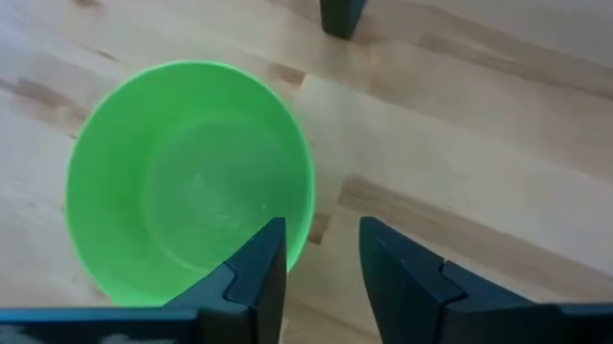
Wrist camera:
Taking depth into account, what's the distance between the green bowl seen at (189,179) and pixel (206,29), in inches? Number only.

3.6

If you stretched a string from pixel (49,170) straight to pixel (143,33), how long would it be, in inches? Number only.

4.1

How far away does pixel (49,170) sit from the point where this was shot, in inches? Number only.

8.3

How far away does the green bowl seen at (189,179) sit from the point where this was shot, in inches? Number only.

7.9

